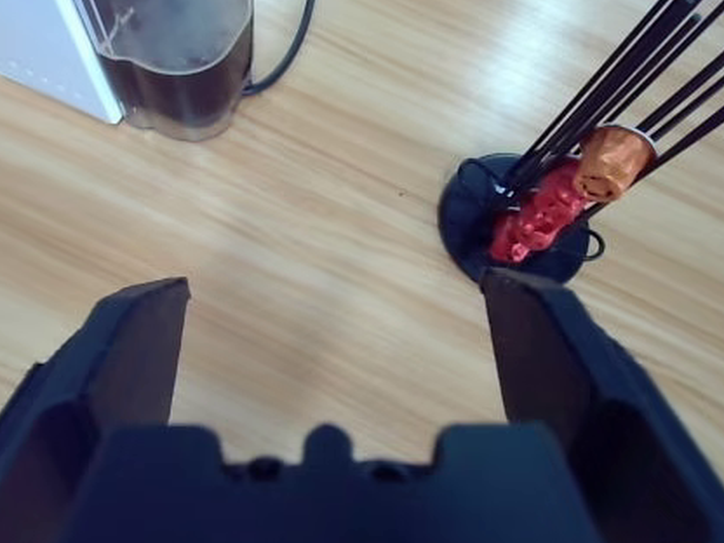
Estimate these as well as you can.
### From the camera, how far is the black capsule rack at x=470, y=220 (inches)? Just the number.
15.0

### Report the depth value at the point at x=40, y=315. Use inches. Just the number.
12.2

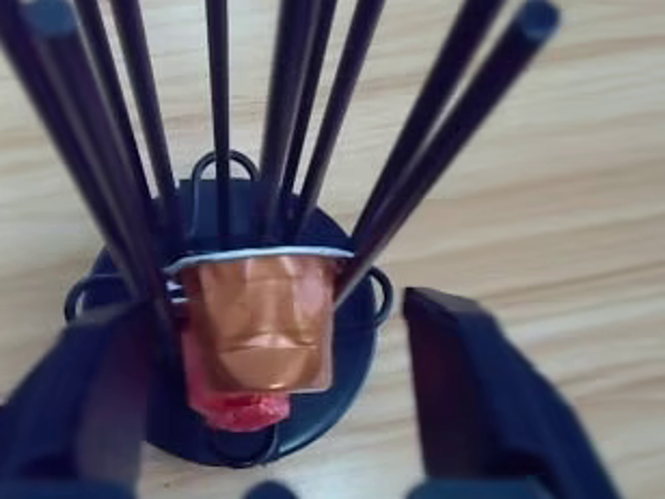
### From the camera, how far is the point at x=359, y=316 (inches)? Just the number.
9.8

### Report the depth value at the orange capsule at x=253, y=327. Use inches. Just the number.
4.0

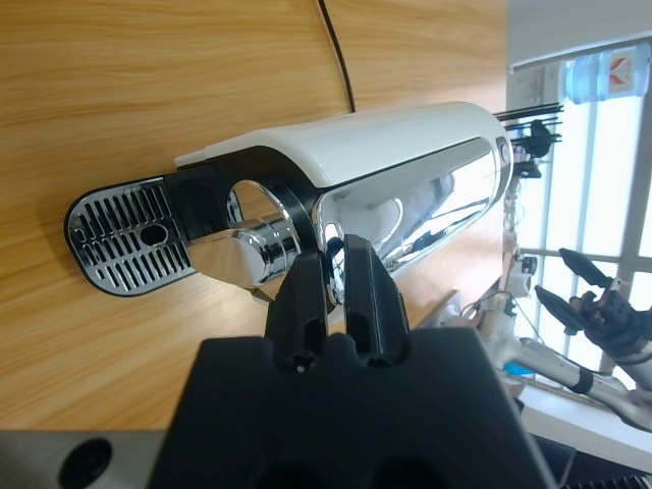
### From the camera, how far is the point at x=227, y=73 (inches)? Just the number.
11.0

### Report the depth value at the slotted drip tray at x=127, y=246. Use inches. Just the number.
8.9

